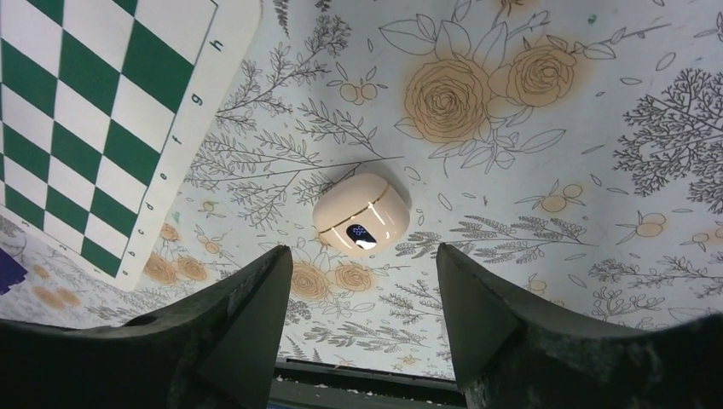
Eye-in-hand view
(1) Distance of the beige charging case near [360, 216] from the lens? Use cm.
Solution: About 19.8 cm.
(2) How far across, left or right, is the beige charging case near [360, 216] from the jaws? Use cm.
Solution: 0.2 cm to the left or so.
